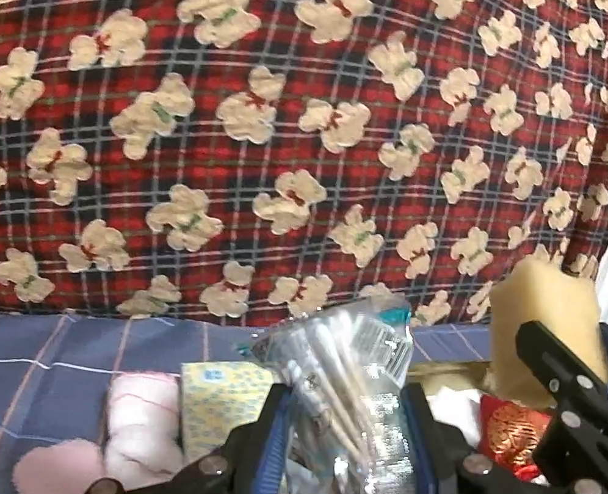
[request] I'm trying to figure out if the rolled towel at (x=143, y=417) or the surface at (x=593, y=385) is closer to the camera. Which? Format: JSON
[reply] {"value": "surface at (x=593, y=385)"}
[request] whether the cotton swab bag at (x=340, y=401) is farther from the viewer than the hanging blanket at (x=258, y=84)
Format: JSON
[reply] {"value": false}
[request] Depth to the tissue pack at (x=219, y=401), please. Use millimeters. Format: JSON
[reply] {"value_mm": 226}
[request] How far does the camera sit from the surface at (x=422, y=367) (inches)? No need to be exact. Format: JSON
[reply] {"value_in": 13}
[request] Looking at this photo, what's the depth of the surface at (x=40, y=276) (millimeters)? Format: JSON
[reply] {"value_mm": 333}
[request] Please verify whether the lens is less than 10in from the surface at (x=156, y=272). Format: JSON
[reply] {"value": false}
